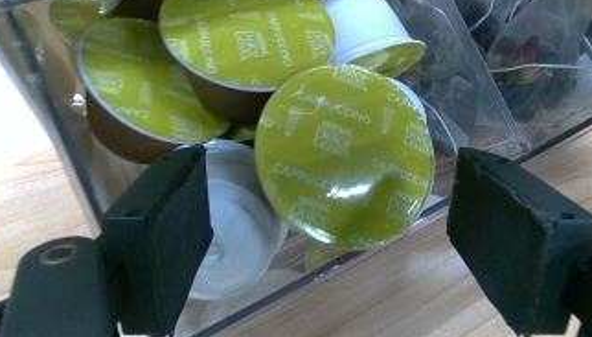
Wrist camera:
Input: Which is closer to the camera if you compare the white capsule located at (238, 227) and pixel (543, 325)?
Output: Pixel (543, 325).
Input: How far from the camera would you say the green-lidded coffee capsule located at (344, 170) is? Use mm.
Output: 108 mm.
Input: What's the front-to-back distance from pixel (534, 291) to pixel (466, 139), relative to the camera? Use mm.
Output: 88 mm.
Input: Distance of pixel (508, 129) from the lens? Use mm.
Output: 142 mm.
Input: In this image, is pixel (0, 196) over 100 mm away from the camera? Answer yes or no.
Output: Yes.
